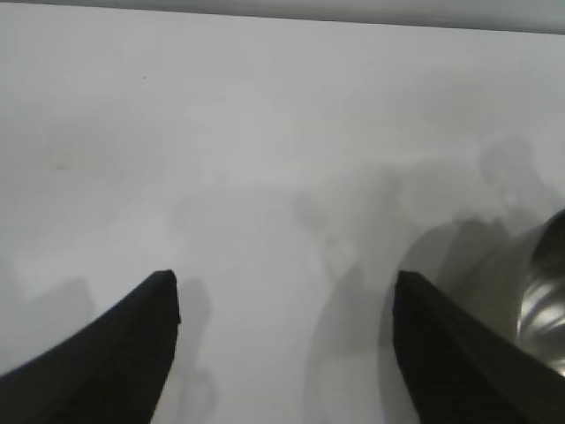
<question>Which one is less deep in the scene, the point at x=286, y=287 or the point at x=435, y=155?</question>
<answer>The point at x=286, y=287</answer>
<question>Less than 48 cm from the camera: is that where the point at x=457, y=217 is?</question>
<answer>Yes</answer>
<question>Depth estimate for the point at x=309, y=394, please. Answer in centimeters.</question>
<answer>27 cm</answer>
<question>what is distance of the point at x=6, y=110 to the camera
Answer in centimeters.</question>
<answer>23 cm</answer>
